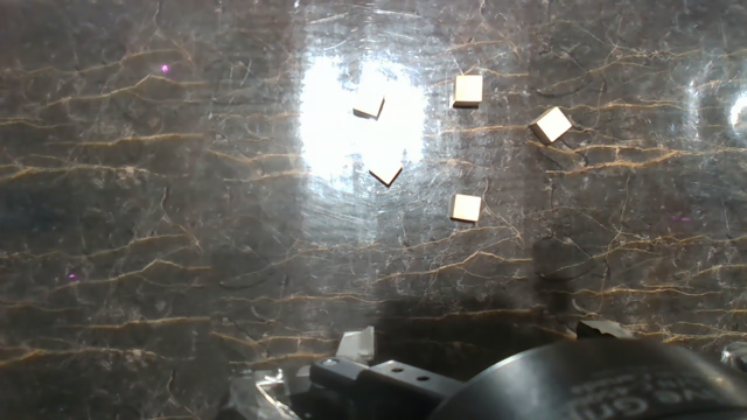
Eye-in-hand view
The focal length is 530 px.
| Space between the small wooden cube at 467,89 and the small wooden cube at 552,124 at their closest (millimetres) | 43 mm |
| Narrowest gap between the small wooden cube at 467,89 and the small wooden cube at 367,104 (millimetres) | 54 mm |
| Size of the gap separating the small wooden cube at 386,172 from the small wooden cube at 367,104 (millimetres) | 35 mm |
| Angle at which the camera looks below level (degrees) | 89° |
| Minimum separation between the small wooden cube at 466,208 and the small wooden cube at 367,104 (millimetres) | 87 mm |
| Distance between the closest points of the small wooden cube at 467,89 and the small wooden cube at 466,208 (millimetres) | 69 mm |
